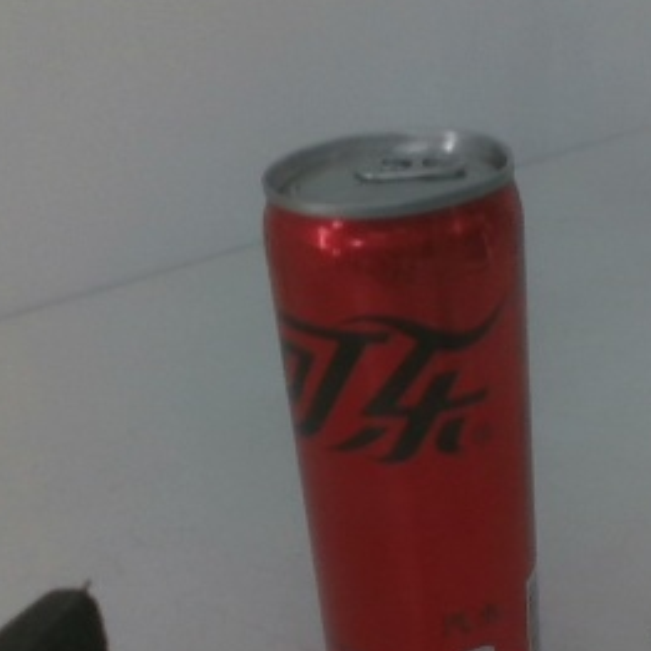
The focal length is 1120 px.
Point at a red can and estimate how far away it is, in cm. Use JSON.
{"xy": [396, 272], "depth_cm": 21.6}
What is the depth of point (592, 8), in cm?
68.3
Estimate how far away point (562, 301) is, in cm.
52.4
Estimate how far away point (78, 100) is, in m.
0.528
